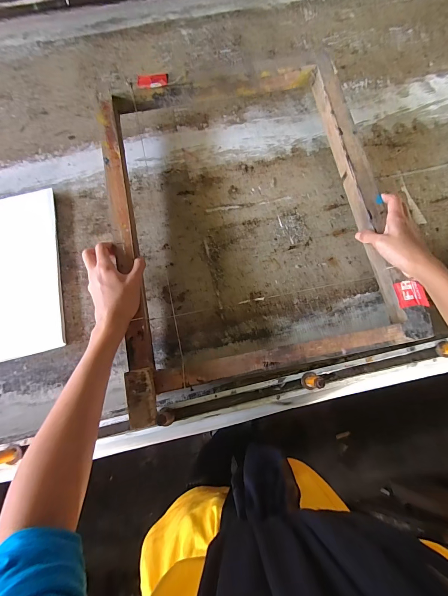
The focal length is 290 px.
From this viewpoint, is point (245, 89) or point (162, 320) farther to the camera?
point (245, 89)

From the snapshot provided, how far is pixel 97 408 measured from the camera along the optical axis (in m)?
0.32

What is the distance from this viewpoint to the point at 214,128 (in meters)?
0.55

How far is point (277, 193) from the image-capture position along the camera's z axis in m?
0.51

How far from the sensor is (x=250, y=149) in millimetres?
540

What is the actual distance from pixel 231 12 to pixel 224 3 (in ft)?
0.10

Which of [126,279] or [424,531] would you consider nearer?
[126,279]

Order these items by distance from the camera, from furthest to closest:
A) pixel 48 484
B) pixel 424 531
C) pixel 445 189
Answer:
1. pixel 424 531
2. pixel 445 189
3. pixel 48 484

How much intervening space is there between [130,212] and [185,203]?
4.20 inches

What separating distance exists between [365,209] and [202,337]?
1.016ft

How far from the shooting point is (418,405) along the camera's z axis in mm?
1131

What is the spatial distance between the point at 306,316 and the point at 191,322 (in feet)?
0.58

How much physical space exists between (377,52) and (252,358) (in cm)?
69.2

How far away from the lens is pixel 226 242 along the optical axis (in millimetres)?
485

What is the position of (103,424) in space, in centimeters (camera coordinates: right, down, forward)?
(-15.3, 16.2, 37.4)

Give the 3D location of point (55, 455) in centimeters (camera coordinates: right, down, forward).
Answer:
(-15.6, 14.5, 27.1)

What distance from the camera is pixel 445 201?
0.50 metres

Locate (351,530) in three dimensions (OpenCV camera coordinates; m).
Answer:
(0.104, 0.191, 0.241)

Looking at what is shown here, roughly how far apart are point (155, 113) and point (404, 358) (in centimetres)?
60.3

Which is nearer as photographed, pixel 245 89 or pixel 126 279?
pixel 126 279

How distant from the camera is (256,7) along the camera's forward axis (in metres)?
0.65

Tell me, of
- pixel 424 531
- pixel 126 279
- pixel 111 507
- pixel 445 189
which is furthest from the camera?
pixel 111 507

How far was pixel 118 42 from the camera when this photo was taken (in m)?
0.62
